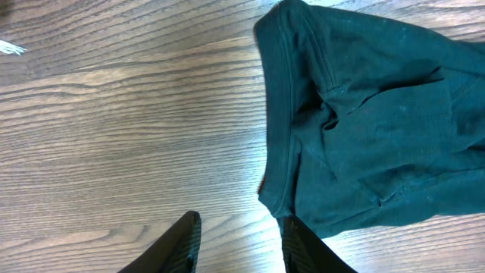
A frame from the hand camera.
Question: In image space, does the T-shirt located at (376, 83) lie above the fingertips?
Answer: Yes.

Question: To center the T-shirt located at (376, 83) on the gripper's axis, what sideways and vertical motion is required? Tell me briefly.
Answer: Adjust 4in right and 1in up.

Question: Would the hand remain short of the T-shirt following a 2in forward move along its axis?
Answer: Yes

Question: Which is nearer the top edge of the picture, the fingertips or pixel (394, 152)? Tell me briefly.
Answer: Pixel (394, 152) is closer to the top edge than the fingertips.

